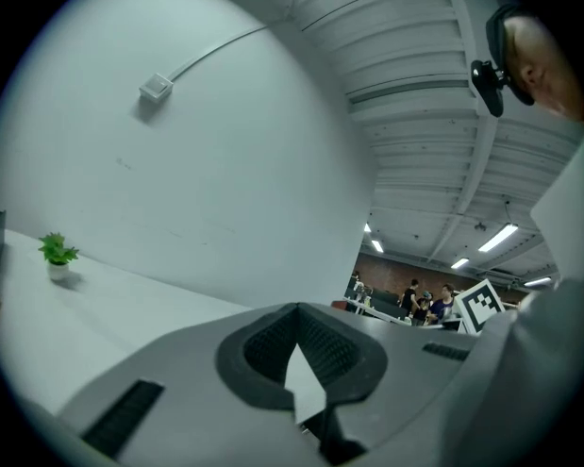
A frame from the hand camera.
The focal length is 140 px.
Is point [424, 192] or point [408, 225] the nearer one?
Point [424, 192]
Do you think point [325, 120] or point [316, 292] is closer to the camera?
Point [325, 120]
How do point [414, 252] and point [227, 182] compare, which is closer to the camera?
Point [227, 182]
